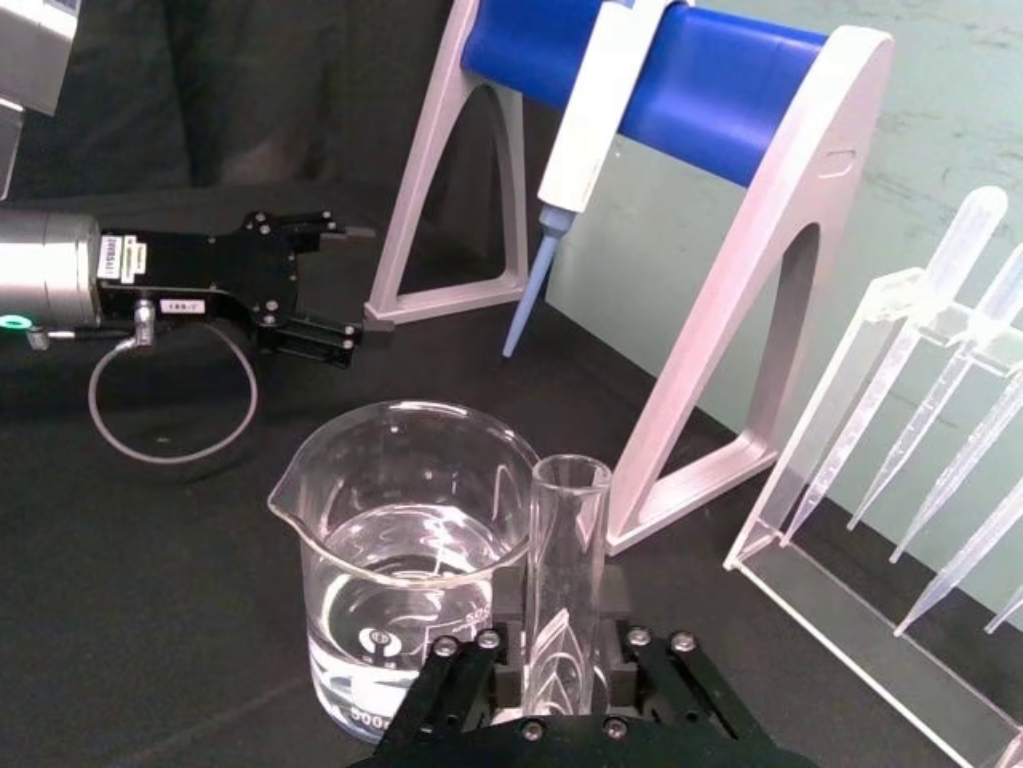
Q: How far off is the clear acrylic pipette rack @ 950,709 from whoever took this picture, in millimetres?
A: 318
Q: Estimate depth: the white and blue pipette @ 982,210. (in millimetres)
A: 249
